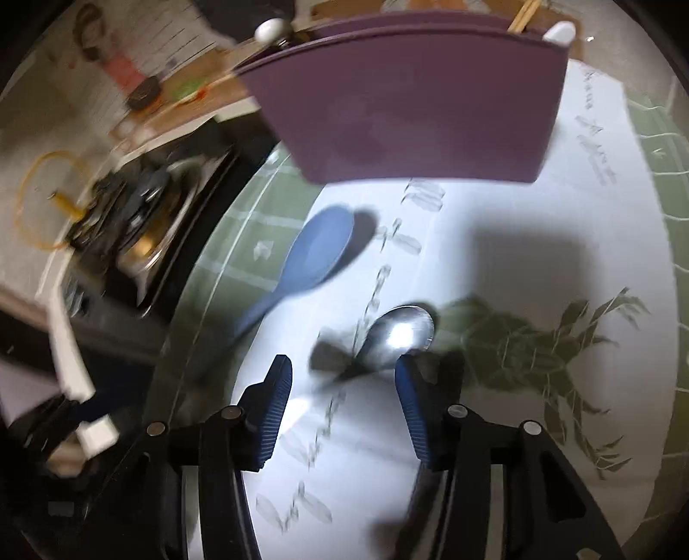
depth diff pixel (209,97) - pixel (562,200)	21 cm
sensor-to-pixel (400,430) distance	12 cm
pixel (258,317) depth value	16 cm
